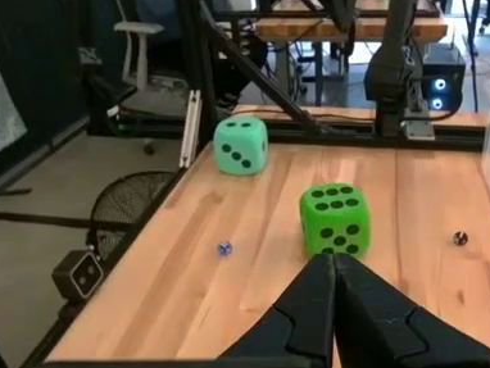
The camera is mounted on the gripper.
Would a gripper starting at the right edge of the image have less or more risk of hitting the green die located at column 334, row 208 than one at the left edge? Answer: More
If this image were a map with north pointing up, which of the green die located at column 334, row 208 or the teal die located at column 240, row 136 would lie further north? Answer: The teal die
To put the green die located at column 334, row 208 at the image centre by turning the camera, should the camera turn right or left? Answer: Right
